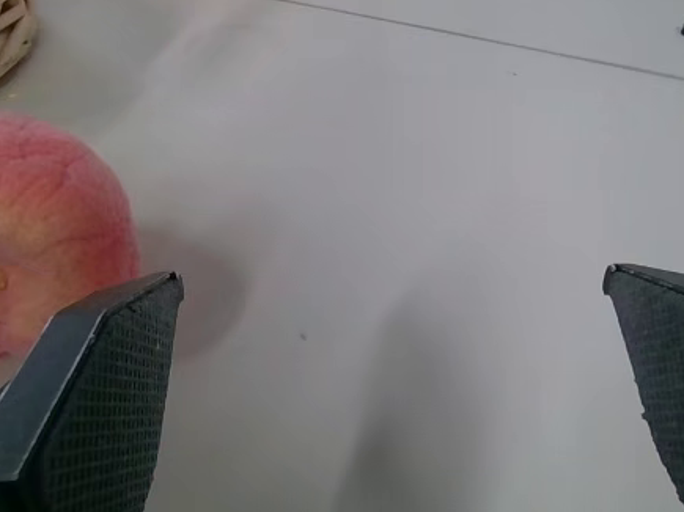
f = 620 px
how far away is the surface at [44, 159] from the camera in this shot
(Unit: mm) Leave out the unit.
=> 138
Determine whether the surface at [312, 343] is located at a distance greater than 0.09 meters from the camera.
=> Yes.
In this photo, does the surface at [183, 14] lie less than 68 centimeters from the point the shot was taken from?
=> Yes.
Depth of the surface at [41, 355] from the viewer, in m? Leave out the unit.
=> 0.068
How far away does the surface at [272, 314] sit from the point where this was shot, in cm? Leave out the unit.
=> 17.8
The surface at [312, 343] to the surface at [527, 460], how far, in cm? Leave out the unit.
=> 6.3
